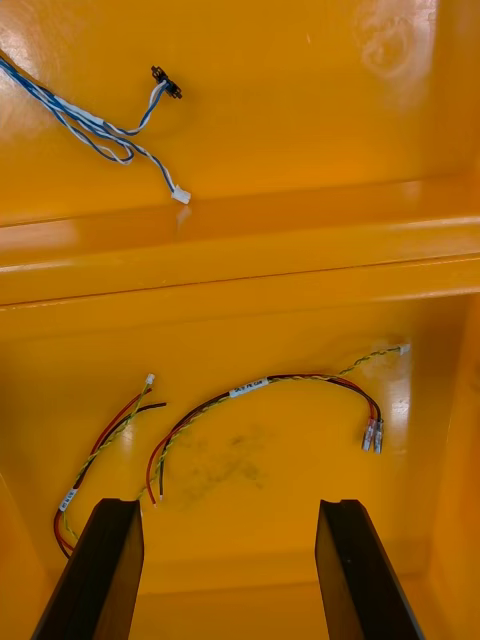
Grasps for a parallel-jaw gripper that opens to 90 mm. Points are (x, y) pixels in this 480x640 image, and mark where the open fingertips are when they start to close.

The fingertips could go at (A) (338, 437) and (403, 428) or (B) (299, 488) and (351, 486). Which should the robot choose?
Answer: A

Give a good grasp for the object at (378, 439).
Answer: [[344, 433], [396, 431]]

